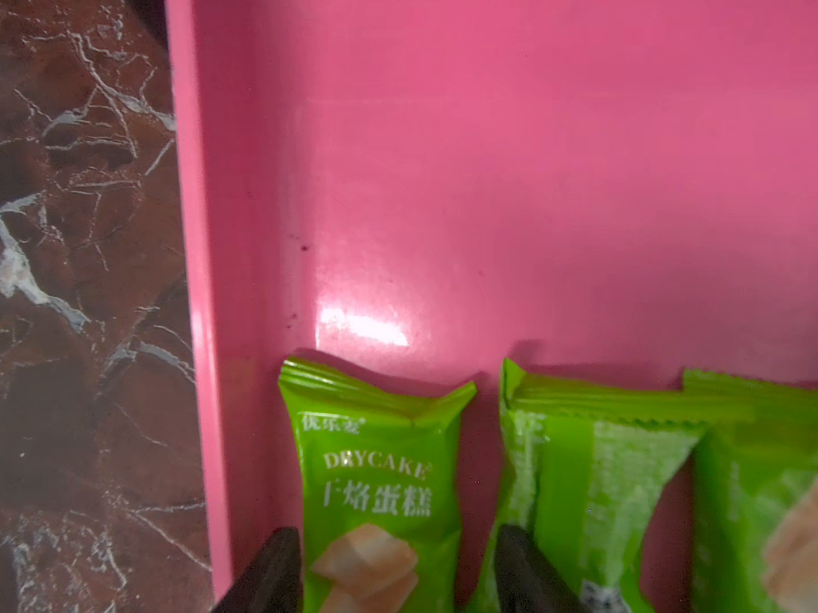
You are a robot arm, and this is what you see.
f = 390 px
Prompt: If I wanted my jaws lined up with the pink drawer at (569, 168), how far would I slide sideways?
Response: right: 0.041 meters

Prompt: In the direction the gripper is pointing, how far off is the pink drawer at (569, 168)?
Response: 0.036 meters

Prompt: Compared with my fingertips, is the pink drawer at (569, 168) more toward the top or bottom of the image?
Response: top

